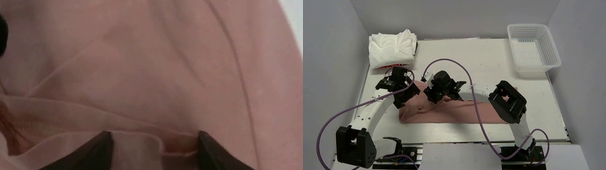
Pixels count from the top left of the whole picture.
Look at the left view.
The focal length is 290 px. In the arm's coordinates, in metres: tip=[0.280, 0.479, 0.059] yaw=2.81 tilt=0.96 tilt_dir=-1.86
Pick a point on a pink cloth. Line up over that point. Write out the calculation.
Pink cloth: pixel (152, 168)
Where the gripper would land: (157, 137)
Error right in the picture ≈ -0.002 m
Error up in the picture ≈ -0.018 m
Picture right, in the arm's axes = (cos(yaw), sin(yaw)) = (cos(2.81), sin(2.81)) = (-0.946, 0.326)
Picture up, in the arm's axes = (-sin(yaw), cos(yaw)) = (-0.326, -0.946)
Move = error right × picture right + error up × picture up = -0.002 × (-0.946, 0.326) + (-0.018) × (-0.326, -0.946) = (0.008, 0.016) m
Target = tip + move = (0.280, 0.479) + (0.008, 0.016) = (0.288, 0.495) m
Length of the move = √(0.008² + 0.016²) = 0.018 m
Already lined up (within 0.02 m)? 0.018 < 0.02, so yes
